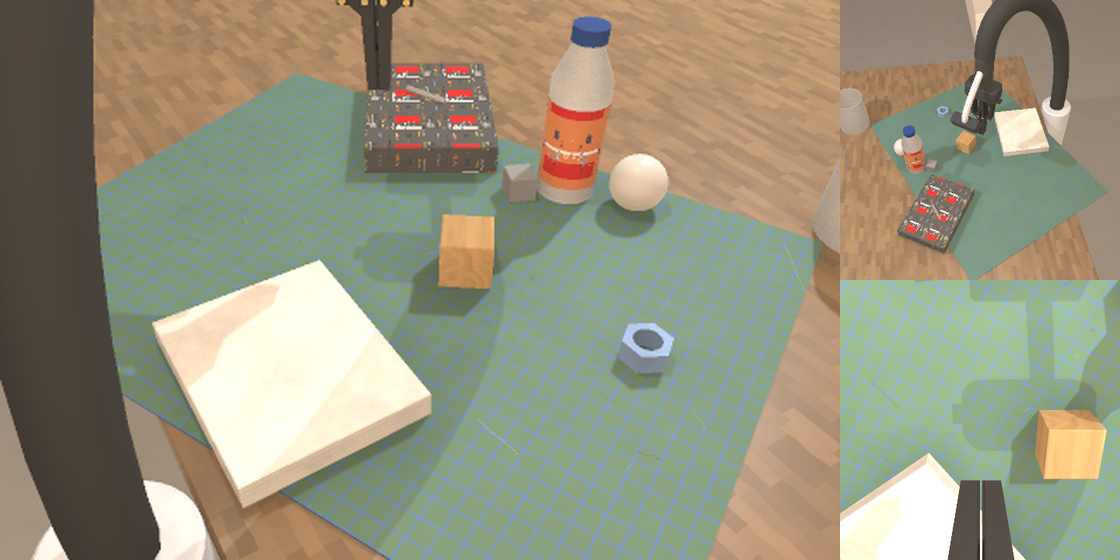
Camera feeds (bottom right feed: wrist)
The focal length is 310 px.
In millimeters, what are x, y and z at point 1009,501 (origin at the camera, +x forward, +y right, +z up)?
(295, 28, -77)

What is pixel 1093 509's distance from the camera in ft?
0.982

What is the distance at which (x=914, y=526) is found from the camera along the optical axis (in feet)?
0.915

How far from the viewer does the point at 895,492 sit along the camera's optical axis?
26.5 centimetres

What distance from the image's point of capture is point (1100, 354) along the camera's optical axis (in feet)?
0.795

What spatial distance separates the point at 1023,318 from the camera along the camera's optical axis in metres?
0.231

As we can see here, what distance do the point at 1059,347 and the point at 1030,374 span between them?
29 mm

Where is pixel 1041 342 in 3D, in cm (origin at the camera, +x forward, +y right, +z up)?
(23.8, 4.7, 5.9)

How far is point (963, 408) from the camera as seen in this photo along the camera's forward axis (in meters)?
0.258

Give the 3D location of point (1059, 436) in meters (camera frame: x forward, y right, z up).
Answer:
(0.224, 0.056, -0.012)

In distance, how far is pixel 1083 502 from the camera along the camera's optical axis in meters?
0.296

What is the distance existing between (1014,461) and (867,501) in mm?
133

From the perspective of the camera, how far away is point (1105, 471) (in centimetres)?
28.3

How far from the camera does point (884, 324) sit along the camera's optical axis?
232 mm

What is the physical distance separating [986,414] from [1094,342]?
3.93 inches
